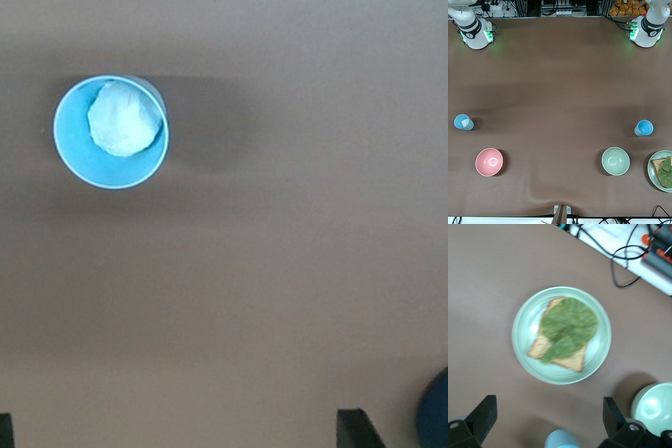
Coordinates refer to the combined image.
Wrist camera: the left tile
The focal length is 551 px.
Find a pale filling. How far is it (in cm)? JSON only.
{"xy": [111, 134], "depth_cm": 42.7}
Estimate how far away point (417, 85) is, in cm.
42.5
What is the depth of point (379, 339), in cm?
51.3
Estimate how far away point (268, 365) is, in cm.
52.6
